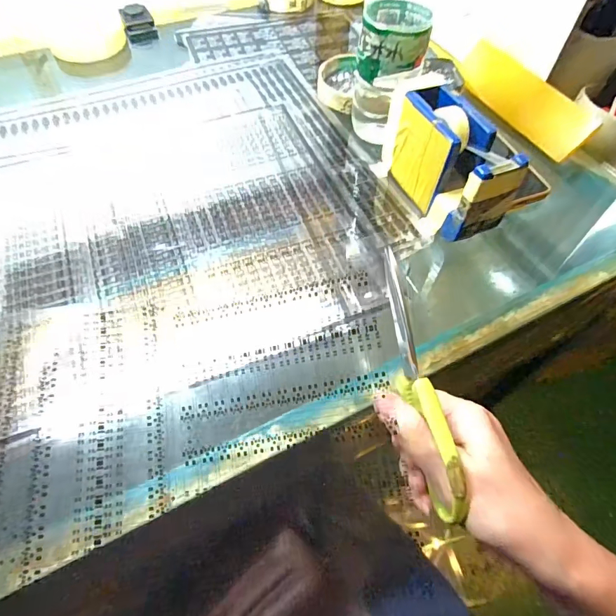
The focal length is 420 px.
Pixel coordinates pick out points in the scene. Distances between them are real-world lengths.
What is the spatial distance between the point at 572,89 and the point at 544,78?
39 millimetres

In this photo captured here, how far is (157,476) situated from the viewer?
0.259m

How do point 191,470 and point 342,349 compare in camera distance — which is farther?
point 342,349

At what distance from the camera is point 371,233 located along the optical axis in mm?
377

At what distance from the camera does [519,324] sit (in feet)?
1.104

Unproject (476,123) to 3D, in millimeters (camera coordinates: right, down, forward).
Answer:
(139, -153, 345)

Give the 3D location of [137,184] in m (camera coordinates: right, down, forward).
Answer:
(-0.165, -0.119, 0.407)

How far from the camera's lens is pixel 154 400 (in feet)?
0.906

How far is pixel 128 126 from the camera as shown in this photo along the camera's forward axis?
46.1 cm

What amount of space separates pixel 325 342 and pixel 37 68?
0.593 metres

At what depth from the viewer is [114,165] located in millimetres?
420

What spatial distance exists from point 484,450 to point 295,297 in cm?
17.4

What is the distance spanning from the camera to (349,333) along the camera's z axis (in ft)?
1.039

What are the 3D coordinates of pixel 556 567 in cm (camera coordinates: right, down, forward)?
(12.7, 13.3, 21.0)

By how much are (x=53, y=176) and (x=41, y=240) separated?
8.6 centimetres

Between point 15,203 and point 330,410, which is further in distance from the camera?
point 15,203

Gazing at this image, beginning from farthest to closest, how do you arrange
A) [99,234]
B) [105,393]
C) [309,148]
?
[309,148], [99,234], [105,393]

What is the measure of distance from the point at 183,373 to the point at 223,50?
472 millimetres

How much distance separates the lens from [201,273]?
1.142 ft

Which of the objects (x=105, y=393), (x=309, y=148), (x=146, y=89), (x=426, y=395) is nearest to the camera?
(x=426, y=395)

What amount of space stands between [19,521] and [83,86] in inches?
19.25

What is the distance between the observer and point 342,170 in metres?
0.424
